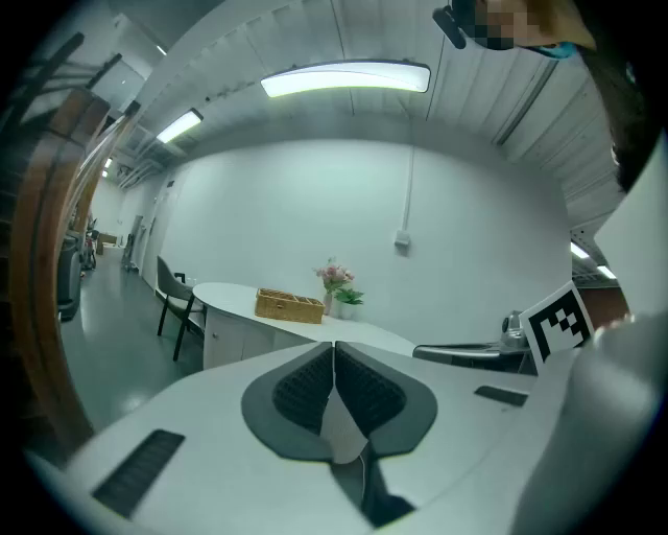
range to the surface at 273,251	126 cm.
d(the surface at 256,365, the surface at 305,281)	112 cm.
farther from viewpoint the surface at 475,255 vs the surface at 256,365	The surface at 475,255.
Distance (the surface at 273,251, the surface at 433,153)	163 cm.
